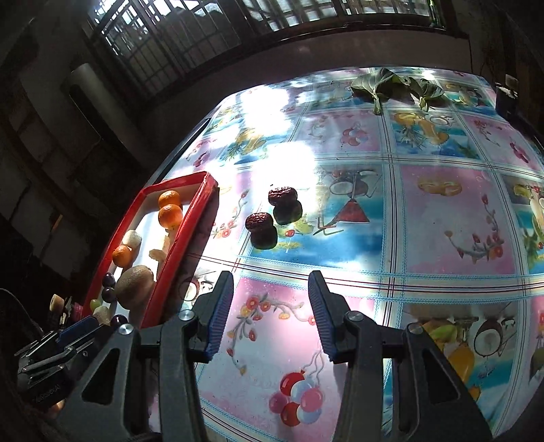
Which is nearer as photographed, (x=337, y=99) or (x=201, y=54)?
(x=337, y=99)

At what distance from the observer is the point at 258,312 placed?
164 millimetres

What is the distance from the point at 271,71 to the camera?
1.07m

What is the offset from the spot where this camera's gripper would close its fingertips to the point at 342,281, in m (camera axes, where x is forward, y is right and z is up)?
(0.024, 0.056, -0.008)

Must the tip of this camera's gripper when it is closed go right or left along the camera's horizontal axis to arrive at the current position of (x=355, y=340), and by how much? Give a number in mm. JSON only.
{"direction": "right", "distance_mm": 31}

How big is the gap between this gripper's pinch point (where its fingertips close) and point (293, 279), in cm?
4.7

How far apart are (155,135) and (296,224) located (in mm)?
2010

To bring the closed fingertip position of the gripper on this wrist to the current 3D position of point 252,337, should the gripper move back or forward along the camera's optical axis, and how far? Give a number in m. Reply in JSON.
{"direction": "forward", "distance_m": 0.023}

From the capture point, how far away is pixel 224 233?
0.779ft

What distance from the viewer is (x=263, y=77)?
1.12m

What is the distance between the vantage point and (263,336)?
0.15 metres

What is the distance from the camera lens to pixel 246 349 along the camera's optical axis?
14.7 cm

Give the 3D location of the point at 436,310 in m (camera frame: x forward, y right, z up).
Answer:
(0.106, 0.121, -0.063)

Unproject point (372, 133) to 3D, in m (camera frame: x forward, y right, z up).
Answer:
(0.241, 0.140, 0.124)

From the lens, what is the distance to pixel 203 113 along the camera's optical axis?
1.42m

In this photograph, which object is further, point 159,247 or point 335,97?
point 335,97

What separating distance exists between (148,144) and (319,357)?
2.10 metres

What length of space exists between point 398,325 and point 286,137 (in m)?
0.29

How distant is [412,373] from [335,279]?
0.374 ft

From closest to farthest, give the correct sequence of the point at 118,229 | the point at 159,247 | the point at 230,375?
1. the point at 230,375
2. the point at 159,247
3. the point at 118,229

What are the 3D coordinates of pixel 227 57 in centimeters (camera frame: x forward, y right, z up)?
(107.3, -28.5, 113.9)

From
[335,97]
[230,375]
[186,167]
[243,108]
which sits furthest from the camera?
[243,108]

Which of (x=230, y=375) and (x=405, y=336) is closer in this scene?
(x=405, y=336)

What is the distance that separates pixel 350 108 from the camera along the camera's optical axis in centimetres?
30.1

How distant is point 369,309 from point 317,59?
1336 mm

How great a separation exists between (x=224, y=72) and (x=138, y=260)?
1410 millimetres

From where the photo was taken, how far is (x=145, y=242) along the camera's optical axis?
0.30 m
